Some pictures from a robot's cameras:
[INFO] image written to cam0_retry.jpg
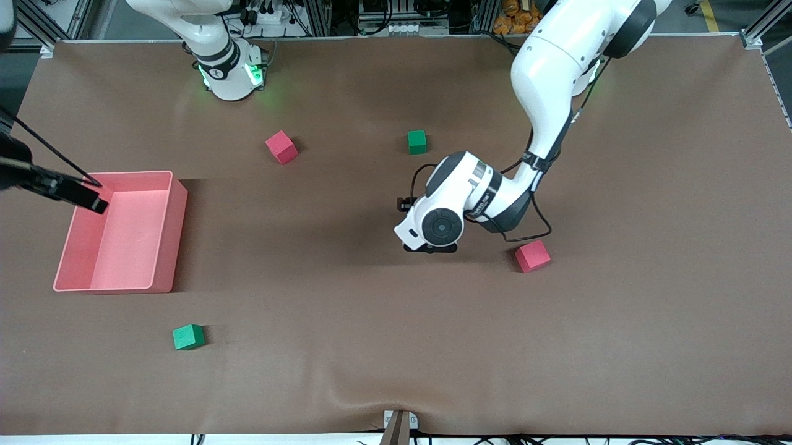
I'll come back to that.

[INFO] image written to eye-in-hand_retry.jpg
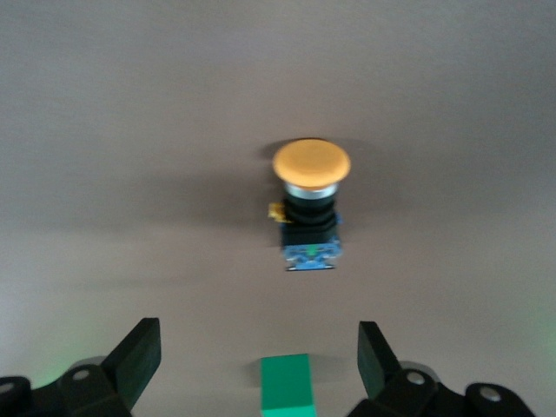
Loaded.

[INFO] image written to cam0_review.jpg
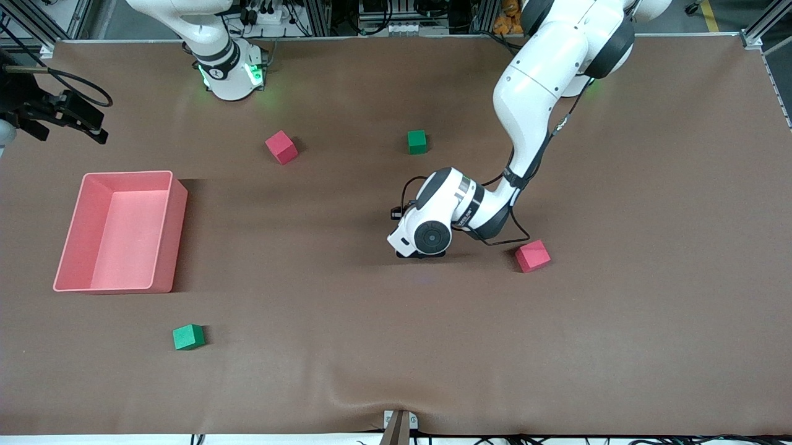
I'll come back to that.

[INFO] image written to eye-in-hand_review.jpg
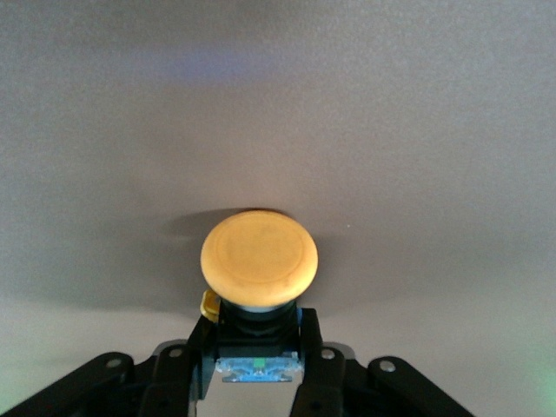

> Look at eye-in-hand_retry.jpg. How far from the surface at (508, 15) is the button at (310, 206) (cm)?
12.8 centimeters
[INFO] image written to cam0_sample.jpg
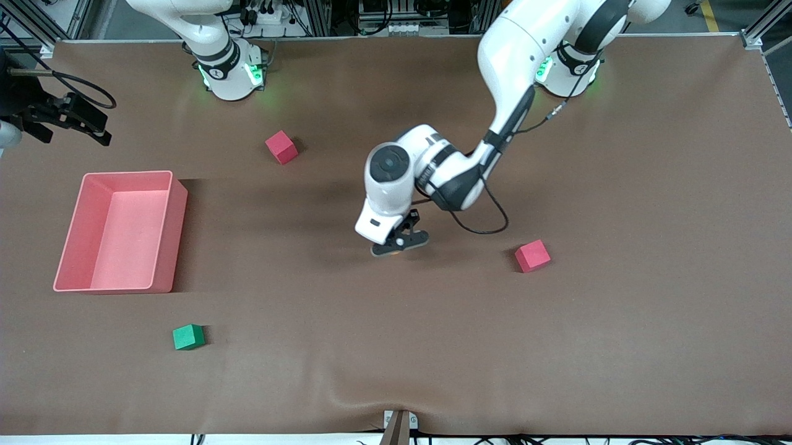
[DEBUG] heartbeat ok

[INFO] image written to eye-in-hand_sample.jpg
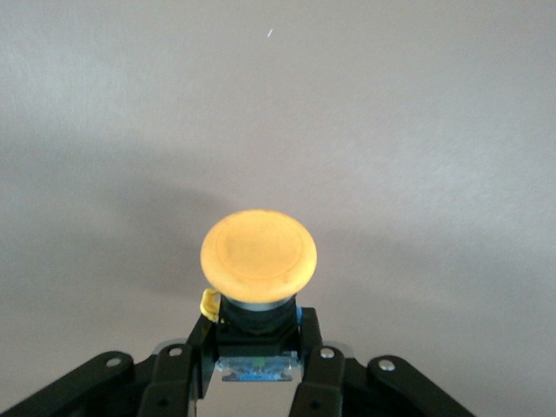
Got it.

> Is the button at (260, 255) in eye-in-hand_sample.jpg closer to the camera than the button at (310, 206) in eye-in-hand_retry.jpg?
yes
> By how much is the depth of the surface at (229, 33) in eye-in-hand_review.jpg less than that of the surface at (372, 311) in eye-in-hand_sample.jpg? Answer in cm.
17.2 centimeters
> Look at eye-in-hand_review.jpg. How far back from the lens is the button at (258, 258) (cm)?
11.2 centimeters
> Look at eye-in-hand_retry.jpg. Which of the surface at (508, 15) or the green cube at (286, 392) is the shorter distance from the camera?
the surface at (508, 15)
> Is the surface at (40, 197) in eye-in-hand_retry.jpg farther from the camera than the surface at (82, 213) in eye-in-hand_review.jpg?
yes
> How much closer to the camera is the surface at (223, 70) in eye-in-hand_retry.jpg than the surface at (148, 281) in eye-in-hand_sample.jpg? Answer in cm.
8.5 centimeters
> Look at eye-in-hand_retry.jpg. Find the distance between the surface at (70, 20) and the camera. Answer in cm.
14.9 centimeters
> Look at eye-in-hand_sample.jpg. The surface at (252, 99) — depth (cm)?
23.5 centimeters
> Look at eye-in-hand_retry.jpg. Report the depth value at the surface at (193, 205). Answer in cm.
21.6 centimeters
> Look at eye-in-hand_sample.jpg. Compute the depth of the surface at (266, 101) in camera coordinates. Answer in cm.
23.5 centimeters
